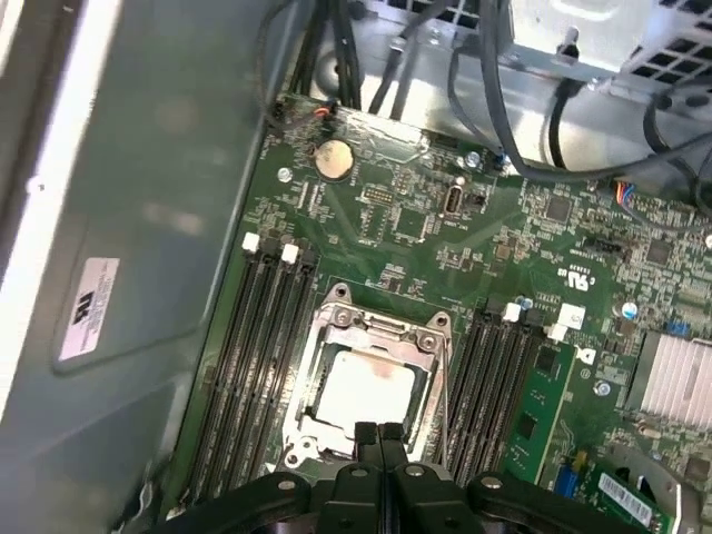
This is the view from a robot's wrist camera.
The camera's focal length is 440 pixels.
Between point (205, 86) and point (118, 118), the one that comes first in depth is point (118, 118).
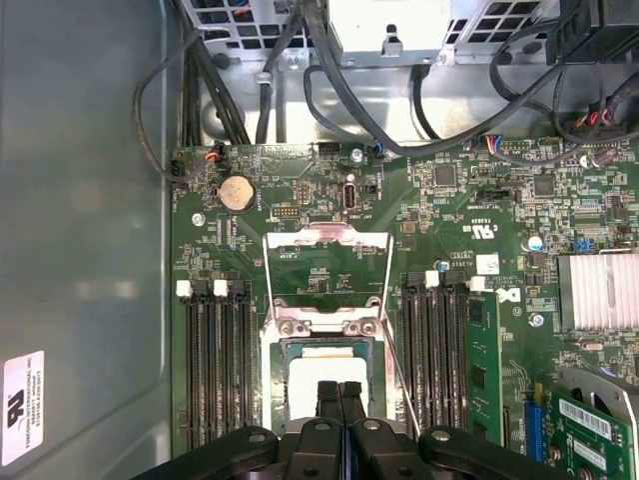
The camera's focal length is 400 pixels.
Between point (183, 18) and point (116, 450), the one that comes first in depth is point (116, 450).
